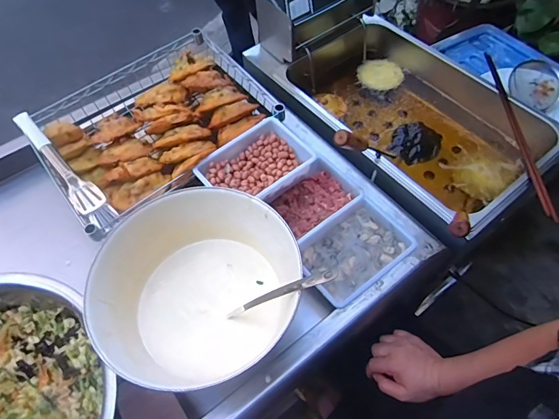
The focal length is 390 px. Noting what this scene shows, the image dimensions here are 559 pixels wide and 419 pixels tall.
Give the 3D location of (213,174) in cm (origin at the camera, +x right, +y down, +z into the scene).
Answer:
(-11.2, -5.9, 66.3)

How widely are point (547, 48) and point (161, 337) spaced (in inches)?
57.64

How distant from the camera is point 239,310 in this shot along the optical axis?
56.0 cm

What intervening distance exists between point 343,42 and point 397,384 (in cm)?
76.0

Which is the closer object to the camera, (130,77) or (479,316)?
(130,77)

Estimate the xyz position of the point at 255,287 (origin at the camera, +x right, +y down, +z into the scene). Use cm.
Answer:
(-3.7, 12.2, 61.4)

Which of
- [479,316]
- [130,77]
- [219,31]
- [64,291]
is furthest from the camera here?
[219,31]

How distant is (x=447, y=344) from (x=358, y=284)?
877 millimetres

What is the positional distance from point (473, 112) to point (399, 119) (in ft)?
0.52

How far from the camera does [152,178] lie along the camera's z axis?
0.67 m

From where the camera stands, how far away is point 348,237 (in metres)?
0.66

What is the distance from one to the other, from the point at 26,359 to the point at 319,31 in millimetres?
852

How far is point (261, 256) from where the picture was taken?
631mm

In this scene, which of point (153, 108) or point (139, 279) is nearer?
point (139, 279)

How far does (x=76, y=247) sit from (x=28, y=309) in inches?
6.04

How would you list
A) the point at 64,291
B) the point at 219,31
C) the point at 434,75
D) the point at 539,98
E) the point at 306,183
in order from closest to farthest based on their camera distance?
1. the point at 64,291
2. the point at 306,183
3. the point at 434,75
4. the point at 539,98
5. the point at 219,31

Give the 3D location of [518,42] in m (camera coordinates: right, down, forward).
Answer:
(0.735, -0.515, 1.206)

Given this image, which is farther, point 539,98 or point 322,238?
point 539,98

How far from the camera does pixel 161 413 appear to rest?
0.51 meters

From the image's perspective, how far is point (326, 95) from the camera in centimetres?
89.4

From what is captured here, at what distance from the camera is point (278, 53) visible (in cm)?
88.1

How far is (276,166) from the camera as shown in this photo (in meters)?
0.68

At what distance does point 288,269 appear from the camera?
1.850 ft
